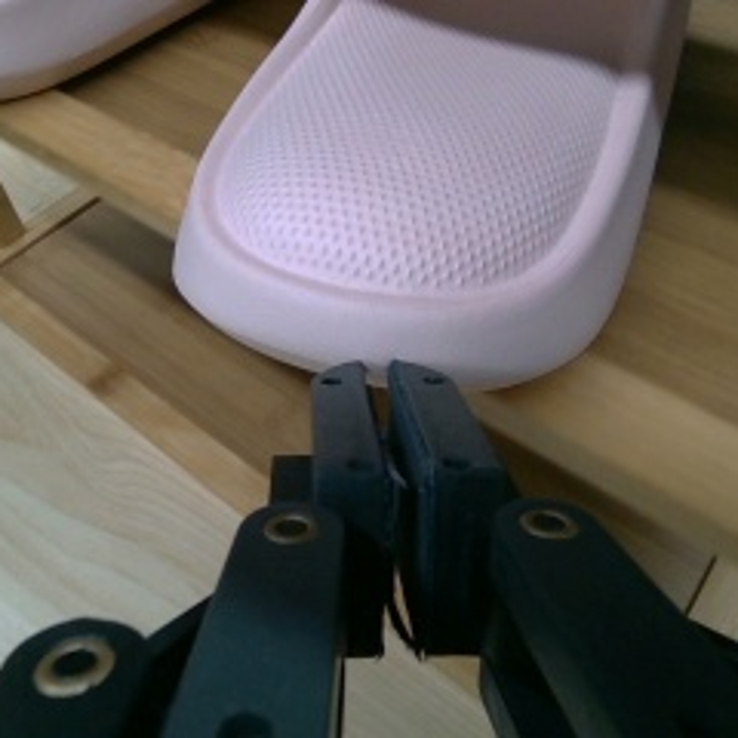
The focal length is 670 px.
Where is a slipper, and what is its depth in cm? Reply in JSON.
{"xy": [419, 192], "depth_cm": 14.2}
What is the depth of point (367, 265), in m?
0.124
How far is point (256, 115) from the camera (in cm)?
16.8
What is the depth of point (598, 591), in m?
0.060
